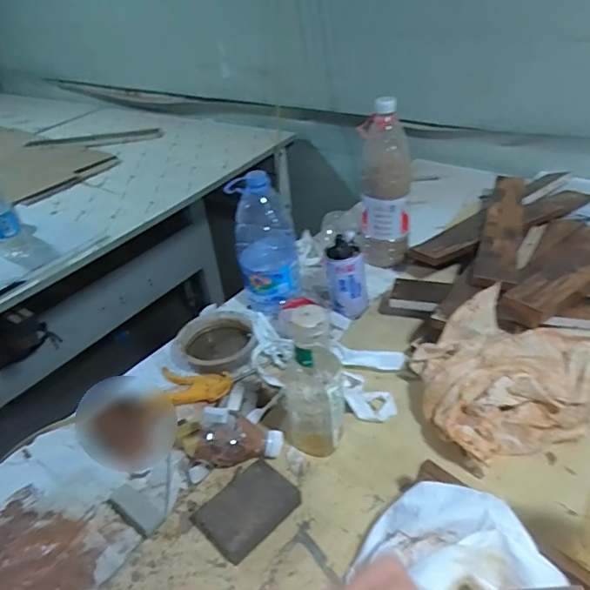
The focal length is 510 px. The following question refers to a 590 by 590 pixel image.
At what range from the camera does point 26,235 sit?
51.64 inches

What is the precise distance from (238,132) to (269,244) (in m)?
0.769

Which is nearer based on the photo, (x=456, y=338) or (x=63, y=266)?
(x=456, y=338)

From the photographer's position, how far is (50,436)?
0.767 meters

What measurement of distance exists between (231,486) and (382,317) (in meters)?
0.389

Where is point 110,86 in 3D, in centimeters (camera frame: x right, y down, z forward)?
(-69.9, -79.2, 193.0)

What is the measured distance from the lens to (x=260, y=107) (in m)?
1.503

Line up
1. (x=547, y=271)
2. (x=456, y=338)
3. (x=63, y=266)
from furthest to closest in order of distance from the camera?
(x=63, y=266), (x=547, y=271), (x=456, y=338)

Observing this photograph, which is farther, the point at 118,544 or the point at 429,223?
the point at 429,223

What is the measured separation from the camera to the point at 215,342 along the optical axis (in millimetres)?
877

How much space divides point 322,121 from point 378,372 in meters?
1.007

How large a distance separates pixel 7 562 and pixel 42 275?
0.699 metres

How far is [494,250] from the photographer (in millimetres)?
837

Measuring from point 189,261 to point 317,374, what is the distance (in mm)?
1482

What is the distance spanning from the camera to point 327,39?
1338 millimetres

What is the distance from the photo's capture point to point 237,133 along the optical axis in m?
1.577

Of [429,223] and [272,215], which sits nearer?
[272,215]

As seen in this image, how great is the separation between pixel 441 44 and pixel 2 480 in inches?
53.27

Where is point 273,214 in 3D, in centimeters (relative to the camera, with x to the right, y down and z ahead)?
(-3.5, -13.3, 83.9)

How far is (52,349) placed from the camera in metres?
1.713

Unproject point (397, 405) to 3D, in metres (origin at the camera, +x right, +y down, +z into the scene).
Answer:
(0.141, 0.152, 0.701)

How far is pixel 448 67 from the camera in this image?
135.0 cm

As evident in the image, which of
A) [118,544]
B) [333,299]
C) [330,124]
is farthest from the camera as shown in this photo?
[330,124]
